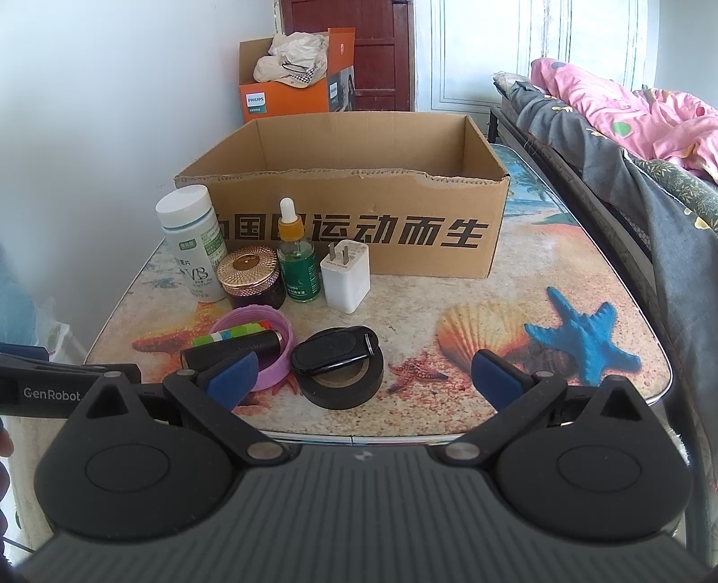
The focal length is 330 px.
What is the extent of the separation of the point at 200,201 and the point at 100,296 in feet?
2.743

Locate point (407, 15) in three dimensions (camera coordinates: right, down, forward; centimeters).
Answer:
(26.6, -158.0, 158.3)

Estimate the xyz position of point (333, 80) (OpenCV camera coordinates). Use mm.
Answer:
(-131, -843, 1277)

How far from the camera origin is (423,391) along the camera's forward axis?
236 mm

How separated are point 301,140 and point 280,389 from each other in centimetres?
36.6

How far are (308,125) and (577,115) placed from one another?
68.2cm

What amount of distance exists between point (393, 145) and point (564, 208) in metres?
0.277

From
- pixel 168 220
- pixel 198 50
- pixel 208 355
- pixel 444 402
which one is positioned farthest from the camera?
pixel 198 50

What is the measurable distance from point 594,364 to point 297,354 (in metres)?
0.250

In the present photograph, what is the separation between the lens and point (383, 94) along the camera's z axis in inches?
77.37

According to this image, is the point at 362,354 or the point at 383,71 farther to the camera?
the point at 383,71

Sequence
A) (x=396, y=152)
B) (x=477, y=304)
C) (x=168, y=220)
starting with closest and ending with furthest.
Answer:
(x=168, y=220), (x=477, y=304), (x=396, y=152)

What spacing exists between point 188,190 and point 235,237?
0.071 m

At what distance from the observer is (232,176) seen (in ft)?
0.920

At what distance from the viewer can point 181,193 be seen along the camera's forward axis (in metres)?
0.273

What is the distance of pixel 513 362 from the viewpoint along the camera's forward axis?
249mm

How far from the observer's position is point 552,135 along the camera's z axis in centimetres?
64.6

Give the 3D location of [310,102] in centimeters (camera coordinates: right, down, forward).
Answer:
(-22.6, -73.3, 128.4)

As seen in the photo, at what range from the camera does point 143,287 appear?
34.2cm

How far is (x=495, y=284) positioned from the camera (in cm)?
31.9

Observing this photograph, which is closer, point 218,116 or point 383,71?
point 218,116

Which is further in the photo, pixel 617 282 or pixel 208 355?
pixel 617 282

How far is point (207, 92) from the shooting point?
1.183 metres
